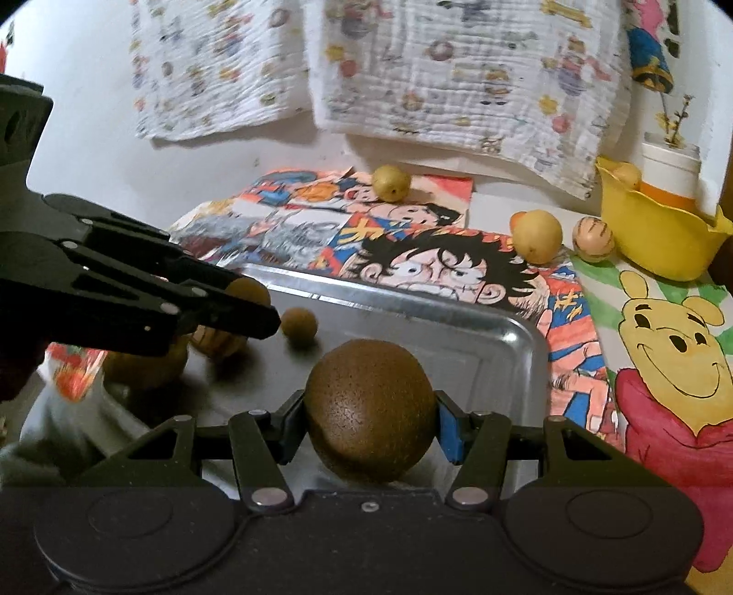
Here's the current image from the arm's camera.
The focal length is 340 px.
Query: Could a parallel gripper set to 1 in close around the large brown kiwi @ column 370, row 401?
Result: No
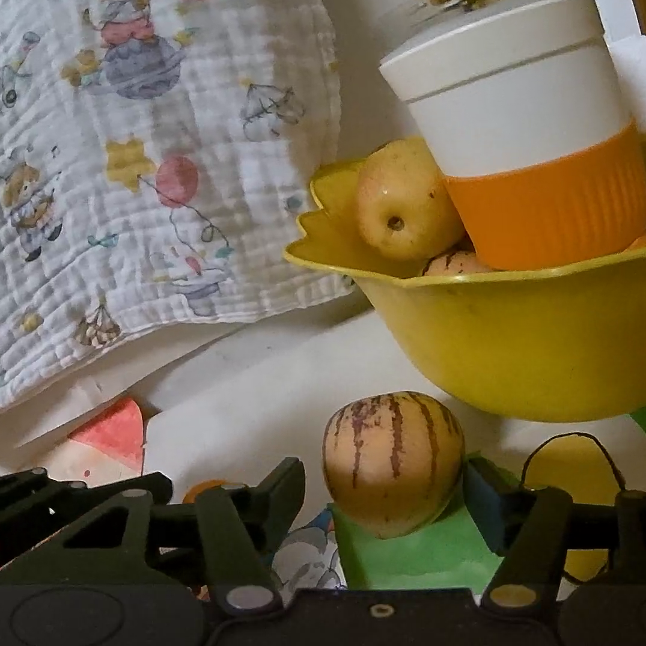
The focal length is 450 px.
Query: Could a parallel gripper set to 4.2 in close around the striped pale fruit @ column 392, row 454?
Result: Yes
